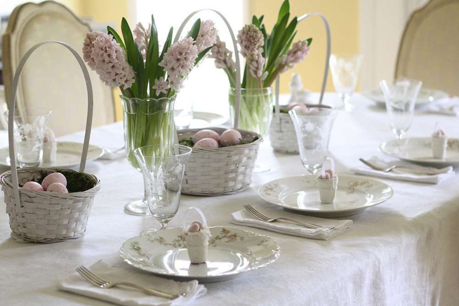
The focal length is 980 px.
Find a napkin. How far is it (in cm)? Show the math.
Position in the image: (290, 226)
Endpoints: (231, 215), (349, 229)
Size in the image = √((349 − 231)² + (229 − 215)²) = 119 px
Real size ≈ 20.9 cm
Depth = focal length × real size ÷ size in the image = 980 × 20.9 ÷ 119 = 172.1 cm
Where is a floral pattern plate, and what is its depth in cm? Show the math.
Position in the image: (220, 254)
Endpoints: (119, 254), (278, 253)
Size in the image = √((278 − 119)² + (254 − 253)²) = 159 px
Real size ≈ 25.3 cm
Depth = focal length × real size ÷ size in the image = 980 × 25.3 ÷ 159 = 155.9 cm
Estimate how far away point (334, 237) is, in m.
1.670
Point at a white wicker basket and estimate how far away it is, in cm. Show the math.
Position in the image: (283, 120)
Endpoints: (277, 150), (326, 18)
Size in the image = √((326 − 277)² + (150 − 18)²) = 141 px
Real size ≈ 33.2 cm
Depth = focal length × real size ÷ size in the image = 980 × 33.2 ÷ 141 = 230.8 cm
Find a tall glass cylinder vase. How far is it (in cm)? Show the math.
Position in the image: (146, 132)
Endpoints: (134, 214), (151, 98)
Size in the image = √((151 − 134)² + (214 − 98)²) = 117 px
Real size ≈ 21.7 cm
Depth = focal length × real size ÷ size in the image = 980 × 21.7 ÷ 117 = 181.8 cm
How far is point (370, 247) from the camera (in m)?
1.630
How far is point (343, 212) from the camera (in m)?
1.769
